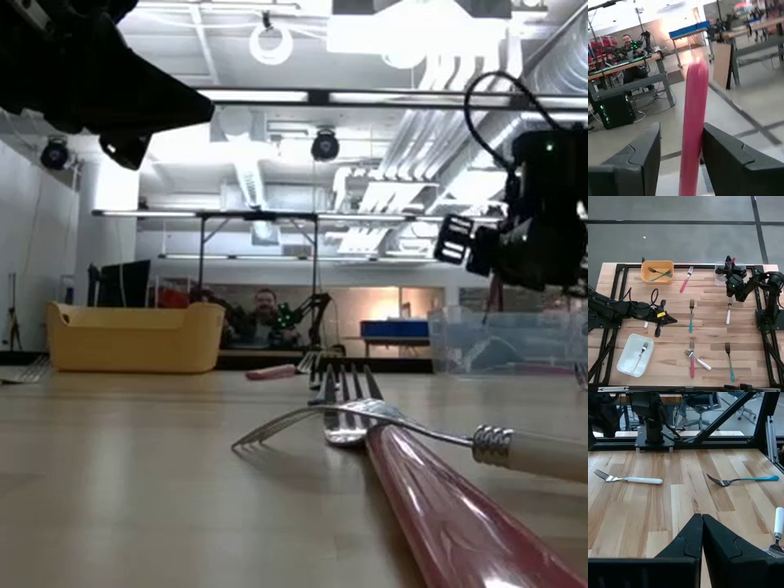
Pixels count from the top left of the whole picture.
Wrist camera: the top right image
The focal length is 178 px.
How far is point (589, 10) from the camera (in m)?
3.729
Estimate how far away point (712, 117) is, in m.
2.229
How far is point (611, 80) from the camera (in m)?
3.309
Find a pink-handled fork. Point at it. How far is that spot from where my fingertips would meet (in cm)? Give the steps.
Where the fingertips would meet: at (683, 128), depth ~ 10.9 cm
Pink-handled fork: at (694, 116), depth ~ 8.8 cm
Forward = object depth - fingertip depth = 8.8 - 10.9 = -2.1 cm
Right of the fingertips ~ 0.4 cm
Down from the fingertips ~ -0.9 cm
Distance = sqrt(forward**2 + right**2 + down**2) = sqrt((-2.1)**2 + 0.4**2 + (-0.9)**2) = 2.3 cm
